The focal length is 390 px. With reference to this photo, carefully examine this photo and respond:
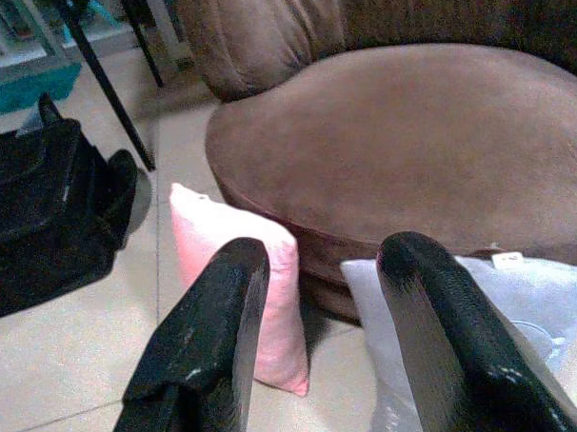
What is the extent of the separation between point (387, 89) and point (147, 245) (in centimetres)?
77.7

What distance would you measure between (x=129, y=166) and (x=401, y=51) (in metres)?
0.854

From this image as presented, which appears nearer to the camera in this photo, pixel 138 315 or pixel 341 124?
pixel 341 124

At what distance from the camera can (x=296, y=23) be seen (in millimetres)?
784

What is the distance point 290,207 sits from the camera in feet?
1.896

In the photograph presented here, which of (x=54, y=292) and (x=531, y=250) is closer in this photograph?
(x=531, y=250)

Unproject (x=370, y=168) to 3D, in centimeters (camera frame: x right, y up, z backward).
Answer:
(11.8, 6.7, -55.8)

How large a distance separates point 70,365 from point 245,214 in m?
0.619

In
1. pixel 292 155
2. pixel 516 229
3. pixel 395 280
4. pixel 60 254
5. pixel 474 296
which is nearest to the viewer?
pixel 474 296

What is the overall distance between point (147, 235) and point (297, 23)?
27.95 inches

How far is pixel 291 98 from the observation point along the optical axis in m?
0.718

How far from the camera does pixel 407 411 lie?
529 mm

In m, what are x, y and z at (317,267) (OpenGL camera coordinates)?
(0.048, -0.086, -0.646)

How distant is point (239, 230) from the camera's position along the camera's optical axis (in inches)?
22.63

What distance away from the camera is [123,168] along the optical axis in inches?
47.79

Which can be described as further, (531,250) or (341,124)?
(341,124)

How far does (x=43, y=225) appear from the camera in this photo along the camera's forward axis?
2.869 feet

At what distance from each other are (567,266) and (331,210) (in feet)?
0.955

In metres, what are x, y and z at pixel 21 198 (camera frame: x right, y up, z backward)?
(-0.640, 0.042, -0.942)

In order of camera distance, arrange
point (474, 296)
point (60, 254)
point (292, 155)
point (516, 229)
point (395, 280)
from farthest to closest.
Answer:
1. point (60, 254)
2. point (292, 155)
3. point (516, 229)
4. point (395, 280)
5. point (474, 296)

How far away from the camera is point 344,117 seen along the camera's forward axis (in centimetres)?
63.0

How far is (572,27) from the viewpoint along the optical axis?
64.7 centimetres

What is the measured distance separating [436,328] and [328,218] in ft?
1.604
